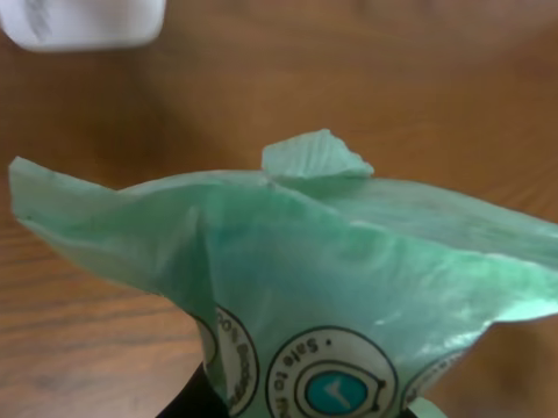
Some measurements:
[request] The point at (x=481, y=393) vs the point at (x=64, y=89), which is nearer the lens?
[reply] point at (x=64, y=89)
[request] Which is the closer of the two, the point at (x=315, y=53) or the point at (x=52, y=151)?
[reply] point at (x=52, y=151)
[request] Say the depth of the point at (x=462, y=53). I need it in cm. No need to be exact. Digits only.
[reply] 43
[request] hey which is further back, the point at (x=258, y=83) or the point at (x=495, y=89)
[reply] point at (x=495, y=89)
